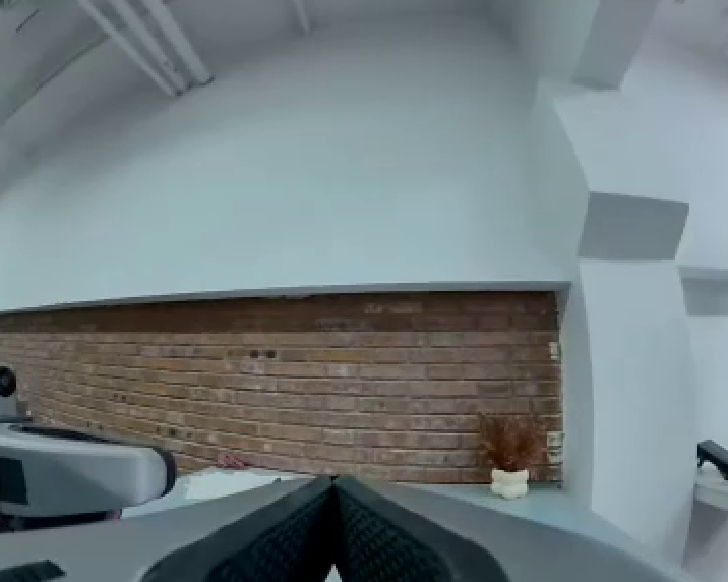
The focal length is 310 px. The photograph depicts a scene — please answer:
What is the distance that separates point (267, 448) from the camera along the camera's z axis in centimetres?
101.5

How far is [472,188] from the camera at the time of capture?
3.569ft

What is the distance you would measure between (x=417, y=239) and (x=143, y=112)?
1988mm

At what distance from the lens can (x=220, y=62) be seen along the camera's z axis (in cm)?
162.8

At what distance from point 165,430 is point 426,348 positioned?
1.146 meters

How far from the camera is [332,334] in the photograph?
1.126 metres

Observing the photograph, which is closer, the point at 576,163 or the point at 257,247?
the point at 576,163

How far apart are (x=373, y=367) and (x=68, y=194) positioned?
228.3 centimetres

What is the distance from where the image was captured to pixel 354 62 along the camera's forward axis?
141.0 cm

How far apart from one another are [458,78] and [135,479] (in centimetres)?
168.3

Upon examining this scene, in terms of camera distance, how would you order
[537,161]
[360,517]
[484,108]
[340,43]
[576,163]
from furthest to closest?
[340,43] > [484,108] > [537,161] > [576,163] > [360,517]

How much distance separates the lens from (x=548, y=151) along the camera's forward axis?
1.017m

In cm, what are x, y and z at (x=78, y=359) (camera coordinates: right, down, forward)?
(-158.4, 34.2, 126.9)

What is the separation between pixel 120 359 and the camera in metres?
1.226

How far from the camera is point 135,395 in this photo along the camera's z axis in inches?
45.42

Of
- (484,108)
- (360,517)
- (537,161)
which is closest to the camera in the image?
(360,517)

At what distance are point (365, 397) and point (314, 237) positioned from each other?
607mm

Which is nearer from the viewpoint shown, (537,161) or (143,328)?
(537,161)

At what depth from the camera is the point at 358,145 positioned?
3.992ft

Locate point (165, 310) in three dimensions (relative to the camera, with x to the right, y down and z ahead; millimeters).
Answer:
(-924, 74, 1264)

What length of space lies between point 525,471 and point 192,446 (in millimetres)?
1231

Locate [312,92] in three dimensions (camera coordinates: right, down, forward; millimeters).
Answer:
(-235, -973, 1372)
